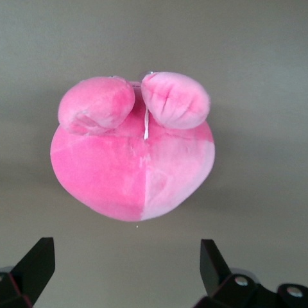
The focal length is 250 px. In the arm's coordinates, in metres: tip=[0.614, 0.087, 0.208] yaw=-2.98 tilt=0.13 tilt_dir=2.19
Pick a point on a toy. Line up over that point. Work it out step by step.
Toy: at (131, 160)
Going straight down, the gripper lands at: (129, 199)
Offset right in the image ≈ 0.003 m
Offset up in the image ≈ 0.041 m
Image right, in the arm's axes = (cos(yaw), sin(yaw)) = (cos(-2.98), sin(-2.98)) = (-0.987, -0.161)
Image up, in the arm's axes = (-sin(yaw), cos(yaw)) = (0.161, -0.987)
Move = offset right * image right + offset up * image up = 0.003 * (-0.987, -0.161) + 0.041 * (0.161, -0.987) = (0.004, -0.041) m
Goal = tip + move = (0.614, 0.087) + (0.004, -0.041) = (0.618, 0.046) m
Length of the move = sqrt(0.004^2 + (-0.041)^2) = 0.041 m
Already lined up (within 0.02 m)? 0.041 >= 0.02, so no
